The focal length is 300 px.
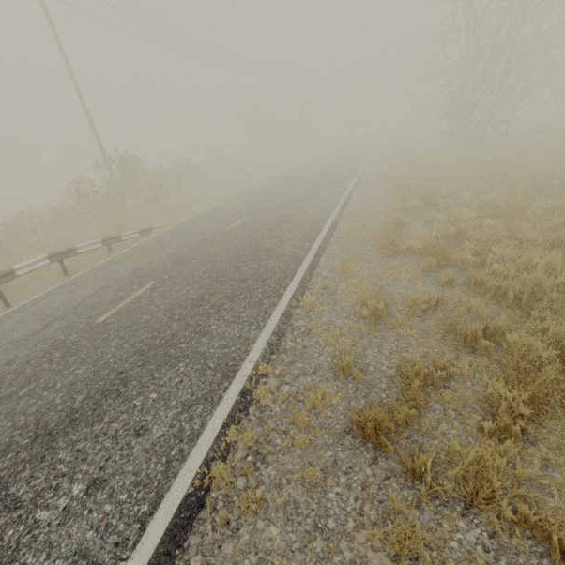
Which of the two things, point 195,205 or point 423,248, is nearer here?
point 423,248

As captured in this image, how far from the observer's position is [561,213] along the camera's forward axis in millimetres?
7362

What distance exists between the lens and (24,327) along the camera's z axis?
643 centimetres

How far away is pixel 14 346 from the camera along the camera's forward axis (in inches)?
224

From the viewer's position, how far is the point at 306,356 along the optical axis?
468cm

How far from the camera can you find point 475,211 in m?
8.67

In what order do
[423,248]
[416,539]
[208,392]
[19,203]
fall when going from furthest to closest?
[19,203]
[423,248]
[208,392]
[416,539]

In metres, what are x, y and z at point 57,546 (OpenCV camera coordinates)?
(-1.99, 2.33, 2.64)

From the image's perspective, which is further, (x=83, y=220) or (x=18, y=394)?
(x=83, y=220)

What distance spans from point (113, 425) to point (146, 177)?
17555 mm

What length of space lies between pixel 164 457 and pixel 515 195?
11.0 metres

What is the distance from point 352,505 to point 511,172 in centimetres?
1442

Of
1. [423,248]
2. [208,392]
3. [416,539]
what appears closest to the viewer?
[416,539]

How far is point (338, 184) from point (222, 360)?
1347cm

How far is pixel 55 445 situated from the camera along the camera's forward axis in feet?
11.6

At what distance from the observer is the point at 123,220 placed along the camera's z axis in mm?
13869

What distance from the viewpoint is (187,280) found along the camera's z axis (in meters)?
7.32

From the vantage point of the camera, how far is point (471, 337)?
4.32 meters

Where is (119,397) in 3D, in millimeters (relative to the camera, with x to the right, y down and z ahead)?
(-2261, 1584, 4119)

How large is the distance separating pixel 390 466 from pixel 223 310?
3816 millimetres

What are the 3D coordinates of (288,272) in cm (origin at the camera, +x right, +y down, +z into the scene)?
(13, -24, 707)

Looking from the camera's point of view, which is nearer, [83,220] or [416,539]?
[416,539]
